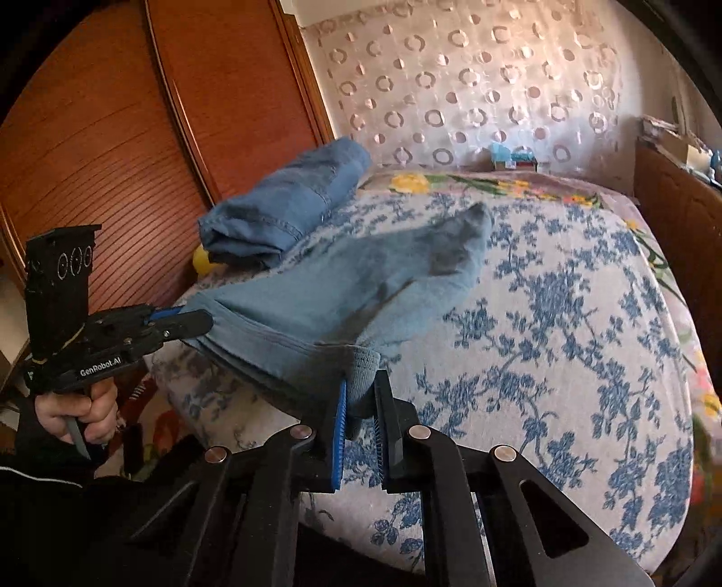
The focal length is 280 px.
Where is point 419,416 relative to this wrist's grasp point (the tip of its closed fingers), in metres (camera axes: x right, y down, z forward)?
(0.039, 0.036, 0.043)

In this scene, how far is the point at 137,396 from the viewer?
567 mm

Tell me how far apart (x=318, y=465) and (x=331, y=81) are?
247.6 centimetres

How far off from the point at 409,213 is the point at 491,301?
0.742ft

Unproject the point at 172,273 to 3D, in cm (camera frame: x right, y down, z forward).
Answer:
(-62.0, -11.1, 76.7)

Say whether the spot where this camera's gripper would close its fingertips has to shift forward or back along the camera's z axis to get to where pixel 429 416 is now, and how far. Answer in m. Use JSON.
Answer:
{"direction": "forward", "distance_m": 0.040}

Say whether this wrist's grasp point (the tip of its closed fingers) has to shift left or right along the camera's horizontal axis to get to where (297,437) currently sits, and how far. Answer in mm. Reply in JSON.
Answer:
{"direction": "left", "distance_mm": 19}

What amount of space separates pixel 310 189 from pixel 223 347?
275mm

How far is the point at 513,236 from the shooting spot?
0.962 feet

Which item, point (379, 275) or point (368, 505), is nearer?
point (368, 505)

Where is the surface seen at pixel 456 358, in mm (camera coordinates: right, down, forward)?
(73, 38, 198)

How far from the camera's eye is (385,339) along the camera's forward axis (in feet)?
0.628

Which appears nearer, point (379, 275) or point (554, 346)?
point (554, 346)

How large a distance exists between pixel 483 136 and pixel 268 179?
72.34 inches

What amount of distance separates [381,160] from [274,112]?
4.242ft

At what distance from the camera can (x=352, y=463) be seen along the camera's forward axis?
157mm

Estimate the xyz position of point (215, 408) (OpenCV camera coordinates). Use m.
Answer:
(-0.129, 0.091, 0.215)

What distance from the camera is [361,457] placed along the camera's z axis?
0.523 feet

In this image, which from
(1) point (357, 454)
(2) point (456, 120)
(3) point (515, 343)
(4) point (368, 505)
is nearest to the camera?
(4) point (368, 505)

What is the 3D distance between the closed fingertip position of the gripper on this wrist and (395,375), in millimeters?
79

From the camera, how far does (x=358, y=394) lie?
0.372 ft

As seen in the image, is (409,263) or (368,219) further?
(368,219)

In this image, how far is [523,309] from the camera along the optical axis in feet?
0.696

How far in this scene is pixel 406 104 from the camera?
163.2cm

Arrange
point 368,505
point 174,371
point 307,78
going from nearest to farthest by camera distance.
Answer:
point 368,505 → point 174,371 → point 307,78

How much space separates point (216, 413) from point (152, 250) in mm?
762

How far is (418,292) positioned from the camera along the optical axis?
0.725 ft
